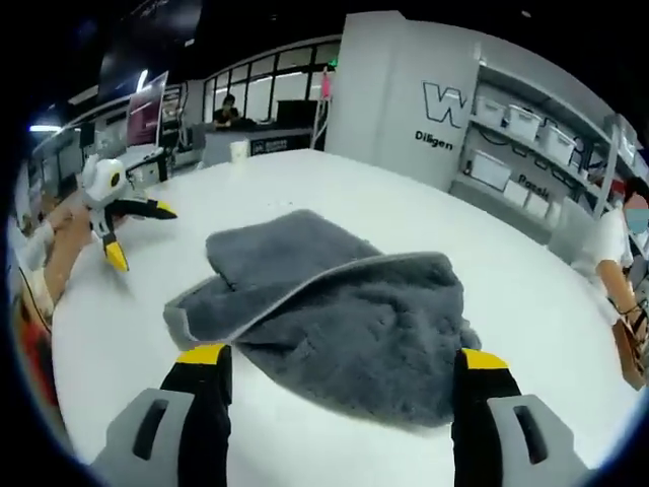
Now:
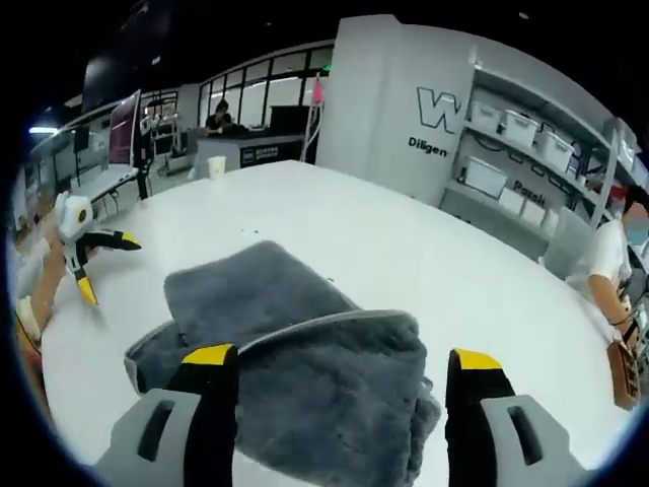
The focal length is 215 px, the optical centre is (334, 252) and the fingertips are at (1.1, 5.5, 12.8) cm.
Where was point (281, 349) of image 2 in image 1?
[335, 287]
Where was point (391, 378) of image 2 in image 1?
[438, 308]
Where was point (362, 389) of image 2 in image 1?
[415, 317]
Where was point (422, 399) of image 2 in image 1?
[465, 330]
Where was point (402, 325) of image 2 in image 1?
[442, 264]
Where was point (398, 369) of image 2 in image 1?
[442, 301]
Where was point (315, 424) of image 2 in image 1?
[379, 350]
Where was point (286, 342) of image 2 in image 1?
[340, 280]
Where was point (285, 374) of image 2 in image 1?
[342, 309]
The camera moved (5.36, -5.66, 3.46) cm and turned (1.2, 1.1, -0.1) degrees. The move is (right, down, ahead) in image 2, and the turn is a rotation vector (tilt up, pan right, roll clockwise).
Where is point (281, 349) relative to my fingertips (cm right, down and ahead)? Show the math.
Same point in image 1: (335, 287)
Lens distortion: too large to triangulate
Estimated depth ≈ 20.1 cm
Right of the camera ≈ -5.5 cm
Down from the camera ≈ 10.0 cm
Offset = (right, down, depth) − fingertips = (-5.5, 10.0, 20.1) − (1.1, 5.5, 12.8) = (-6.6, 4.5, 7.3) cm
If I closed now, would that point be between the fingertips? no
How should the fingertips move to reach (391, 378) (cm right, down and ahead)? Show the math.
Same point in image 1: (438, 308)
Lens distortion: too large to triangulate
Estimated depth ≈ 17.4 cm
Right of the camera ≈ 5.4 cm
Down from the camera ≈ 12.0 cm
Offset = (right, down, depth) − fingertips = (5.4, 12.0, 17.4) − (1.1, 5.5, 12.8) = (4.3, 6.5, 4.6) cm
If I closed now, would that point be between the fingertips? no
